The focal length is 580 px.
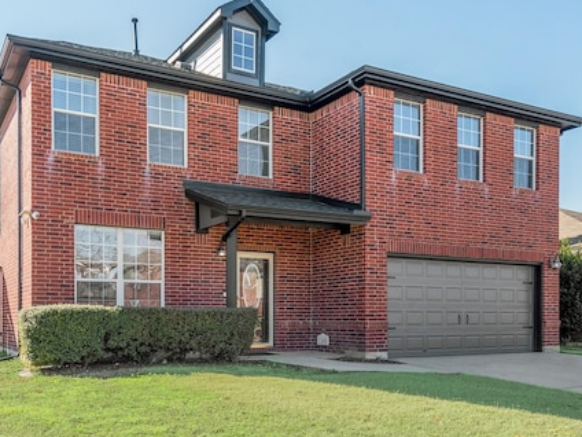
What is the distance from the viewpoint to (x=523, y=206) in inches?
560

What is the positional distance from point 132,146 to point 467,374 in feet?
23.9

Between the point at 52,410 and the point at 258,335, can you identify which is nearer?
the point at 52,410

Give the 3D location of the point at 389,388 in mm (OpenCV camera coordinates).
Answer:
(1254, 2182, 7484)

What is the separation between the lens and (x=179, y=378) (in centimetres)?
739

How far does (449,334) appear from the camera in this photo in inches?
508

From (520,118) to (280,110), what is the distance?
19.4 ft

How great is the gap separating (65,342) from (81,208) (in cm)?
291

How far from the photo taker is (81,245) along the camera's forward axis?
1036 cm

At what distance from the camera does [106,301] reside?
1043 cm

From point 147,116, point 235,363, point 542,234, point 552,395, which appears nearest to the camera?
point 552,395

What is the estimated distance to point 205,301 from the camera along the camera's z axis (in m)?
11.5

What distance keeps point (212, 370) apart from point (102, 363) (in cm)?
185

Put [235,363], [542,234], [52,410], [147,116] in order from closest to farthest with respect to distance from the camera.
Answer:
[52,410], [235,363], [147,116], [542,234]

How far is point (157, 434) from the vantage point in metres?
4.80

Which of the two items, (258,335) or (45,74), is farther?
(258,335)

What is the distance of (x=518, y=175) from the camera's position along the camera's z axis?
1437 centimetres

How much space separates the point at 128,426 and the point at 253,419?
115 cm

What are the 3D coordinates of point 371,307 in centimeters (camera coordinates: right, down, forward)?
(160, 178, 1167)

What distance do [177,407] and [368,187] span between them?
284 inches

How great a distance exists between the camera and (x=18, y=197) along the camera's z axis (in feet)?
35.1

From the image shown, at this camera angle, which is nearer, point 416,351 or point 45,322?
point 45,322

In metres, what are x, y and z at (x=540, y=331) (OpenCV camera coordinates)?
(5.94, 2.72, 14.19)
